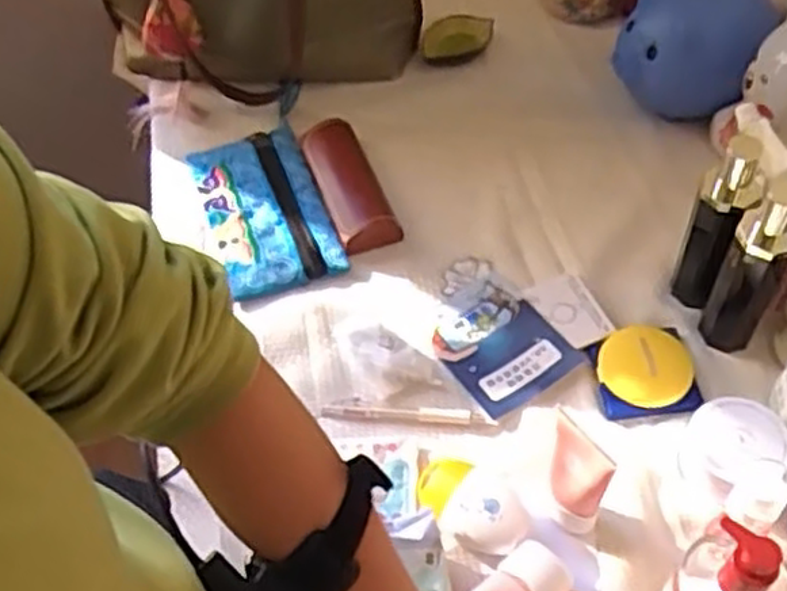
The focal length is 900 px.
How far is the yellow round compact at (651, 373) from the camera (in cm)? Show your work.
Edges: (595, 367), (694, 367)
Physical span ≈ 8.4 cm
Span in the image = 694 - 595 = 99 px
Depth = focal length · physical span / span in the image = 900 · 8.4 / 99 = 76.4 cm
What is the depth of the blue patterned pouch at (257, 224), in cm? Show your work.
Edges: (242, 139), (289, 291)
Physical span ≈ 15.8 cm
Span in the image = √((289 - 242)² + (291 - 139)²) = 159 px
Depth = focal length · physical span / span in the image = 900 · 15.8 / 159 = 89.4 cm
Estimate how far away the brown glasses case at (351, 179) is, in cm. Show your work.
Edges: (319, 122), (378, 249)
Physical span ≈ 13.9 cm
Span in the image = √((378 - 319)² + (249 - 122)²) = 140 px
Depth = focal length · physical span / span in the image = 900 · 13.9 / 140 = 89.4 cm
